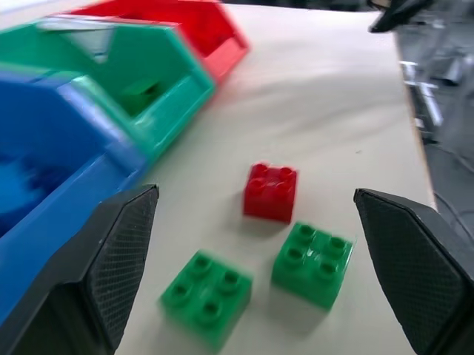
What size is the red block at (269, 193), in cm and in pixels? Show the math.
Physical size ≈ 3.6 cm
Edges: (265, 219), (274, 167)
Size in pixels = √((274 − 265)² + (219 − 167)²) = 53 px
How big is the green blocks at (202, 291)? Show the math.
Physical size ≈ 3.4 cm
Edges: (179, 273), (238, 318)
Size in pixels = √((238 − 179)² + (318 − 273)²) = 74 px
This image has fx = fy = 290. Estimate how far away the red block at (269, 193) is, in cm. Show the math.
Depth = focal length × physical size / size in pixels = 290 × 3.6 / 53 = 19.7 cm
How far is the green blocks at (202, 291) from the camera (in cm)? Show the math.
Depth = focal length × physical size / size in pixels = 290 × 3.4 / 74 = 13.3 cm
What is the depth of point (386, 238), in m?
0.083
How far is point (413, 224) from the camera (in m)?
0.071
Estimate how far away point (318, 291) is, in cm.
14.0
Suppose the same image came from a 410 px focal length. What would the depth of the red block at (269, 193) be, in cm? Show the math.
Depth = focal length × physical size / size in pixels = 410 × 3.6 / 53 = 27.8 cm
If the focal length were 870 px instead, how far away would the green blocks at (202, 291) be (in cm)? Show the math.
Depth = focal length × physical size / size in pixels = 870 × 3.4 / 74 = 40.0 cm
